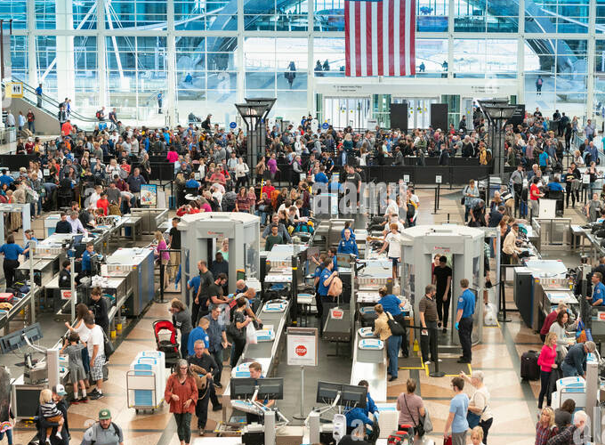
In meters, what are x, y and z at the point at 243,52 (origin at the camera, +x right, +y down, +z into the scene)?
(-2.40, -6.91, 48.94)

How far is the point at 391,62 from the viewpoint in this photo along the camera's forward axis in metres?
38.6

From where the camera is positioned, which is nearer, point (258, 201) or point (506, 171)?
point (258, 201)

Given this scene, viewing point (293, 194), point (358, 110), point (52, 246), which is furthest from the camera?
point (358, 110)

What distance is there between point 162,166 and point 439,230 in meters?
18.4

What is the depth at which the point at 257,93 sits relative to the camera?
1926 inches

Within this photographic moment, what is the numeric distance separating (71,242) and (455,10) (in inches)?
1216

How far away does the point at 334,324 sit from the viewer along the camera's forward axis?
57.1ft

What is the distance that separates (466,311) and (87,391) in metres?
5.00

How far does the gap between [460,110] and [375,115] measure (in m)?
3.59

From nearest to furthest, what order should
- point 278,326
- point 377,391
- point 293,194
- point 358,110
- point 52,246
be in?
point 377,391
point 278,326
point 52,246
point 293,194
point 358,110

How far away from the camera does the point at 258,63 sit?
1930 inches

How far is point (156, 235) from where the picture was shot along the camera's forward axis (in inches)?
964

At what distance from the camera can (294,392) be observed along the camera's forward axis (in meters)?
15.0

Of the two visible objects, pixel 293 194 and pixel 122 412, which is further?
pixel 293 194

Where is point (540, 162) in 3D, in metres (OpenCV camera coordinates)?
(6.33, -1.60, 31.50)

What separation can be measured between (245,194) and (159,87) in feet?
82.0

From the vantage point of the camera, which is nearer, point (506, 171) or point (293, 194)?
point (293, 194)

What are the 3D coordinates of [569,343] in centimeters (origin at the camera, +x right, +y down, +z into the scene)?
(317, 143, 1402)

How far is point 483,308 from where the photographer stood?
17.6 meters

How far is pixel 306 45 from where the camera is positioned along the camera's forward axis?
1923 inches

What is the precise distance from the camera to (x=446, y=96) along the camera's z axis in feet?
158

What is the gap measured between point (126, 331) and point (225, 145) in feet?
59.6
